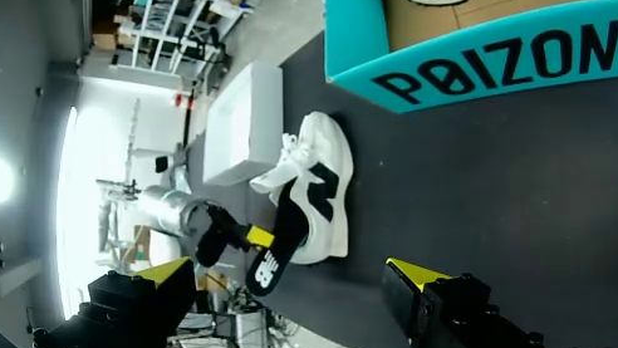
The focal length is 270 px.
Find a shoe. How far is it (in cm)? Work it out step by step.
Location: (315, 165)
Edges: (284, 135), (346, 253)
Apparent span = √((346 − 284)² + (253 − 135)²) = 133 px
Actual span ≈ 25.1 cm
Distance from the camera = focal length × actual span ÷ apparent span = 270 × 25.1 ÷ 133 = 51.0 cm
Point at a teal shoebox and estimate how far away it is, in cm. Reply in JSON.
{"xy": [466, 43], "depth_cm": 18.3}
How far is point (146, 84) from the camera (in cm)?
432.9
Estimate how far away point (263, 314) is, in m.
1.964
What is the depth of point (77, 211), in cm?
342.3
